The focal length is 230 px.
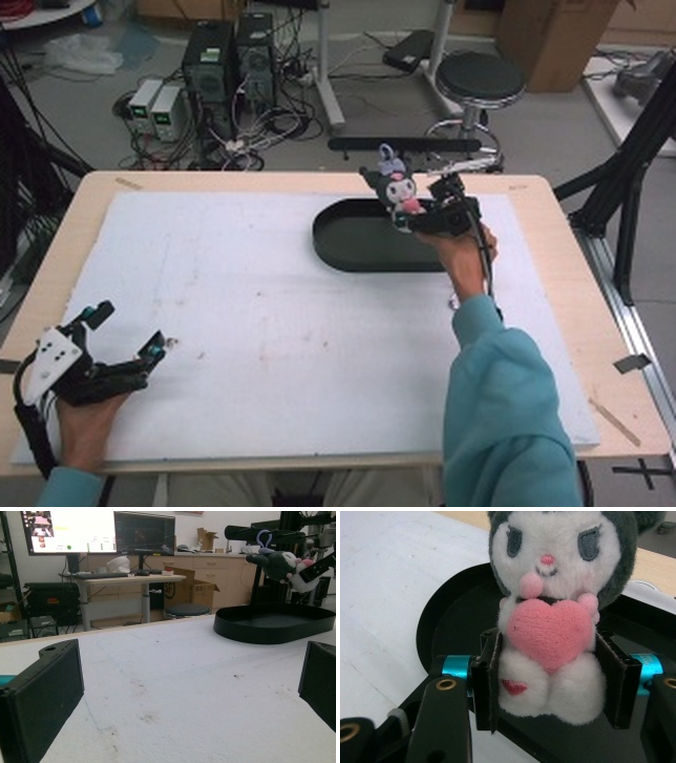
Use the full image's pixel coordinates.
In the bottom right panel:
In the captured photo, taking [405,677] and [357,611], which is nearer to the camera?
[405,677]

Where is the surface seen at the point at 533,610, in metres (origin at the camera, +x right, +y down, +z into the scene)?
(0.009, -0.009, 0.080)

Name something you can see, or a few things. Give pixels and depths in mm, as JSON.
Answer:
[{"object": "plush", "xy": [554, 610], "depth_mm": 80}]

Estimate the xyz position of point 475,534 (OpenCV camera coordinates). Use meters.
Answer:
(-0.046, -0.148, 0.332)

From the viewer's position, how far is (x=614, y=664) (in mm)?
77

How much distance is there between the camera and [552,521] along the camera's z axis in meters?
0.080

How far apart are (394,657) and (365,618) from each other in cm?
7.5

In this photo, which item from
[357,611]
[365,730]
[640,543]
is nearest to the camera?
[365,730]

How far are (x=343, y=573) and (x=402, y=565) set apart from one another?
0.285ft

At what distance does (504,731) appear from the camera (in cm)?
18.2

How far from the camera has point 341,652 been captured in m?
0.258

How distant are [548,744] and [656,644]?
0.434 ft

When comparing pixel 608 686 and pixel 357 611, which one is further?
pixel 357 611

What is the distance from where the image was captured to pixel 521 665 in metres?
0.081

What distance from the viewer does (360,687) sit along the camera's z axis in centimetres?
23.1

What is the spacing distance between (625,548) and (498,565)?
0.048 m

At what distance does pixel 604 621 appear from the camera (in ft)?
0.726

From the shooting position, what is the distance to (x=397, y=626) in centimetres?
26.5
